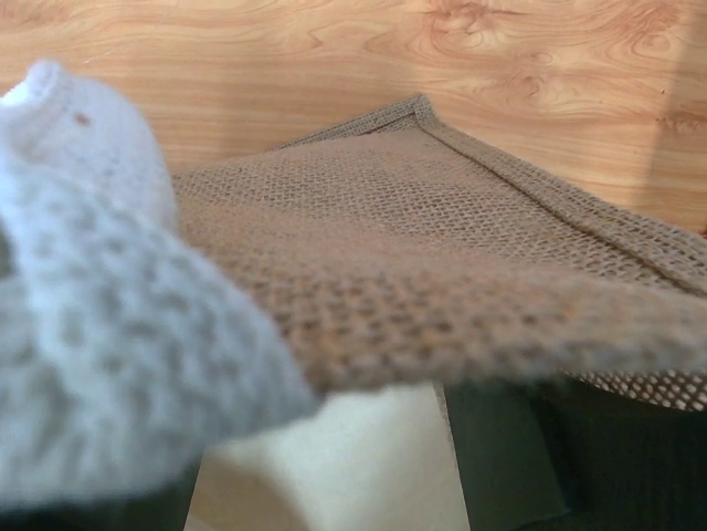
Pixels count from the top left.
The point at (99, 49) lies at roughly 9.7 inches from the camera.
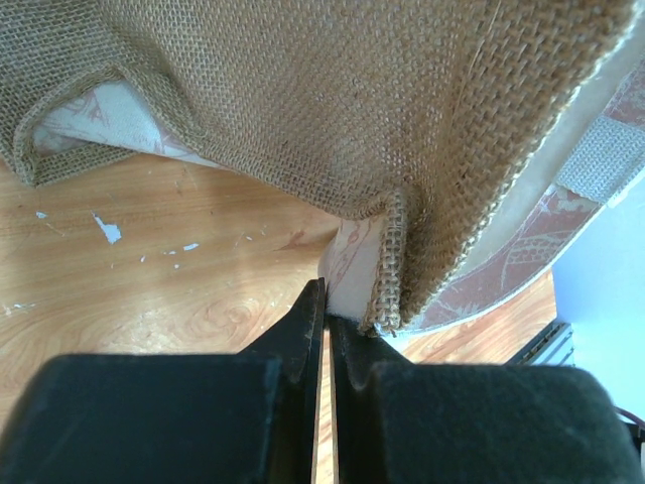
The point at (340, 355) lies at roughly 3.2 inches from the camera.
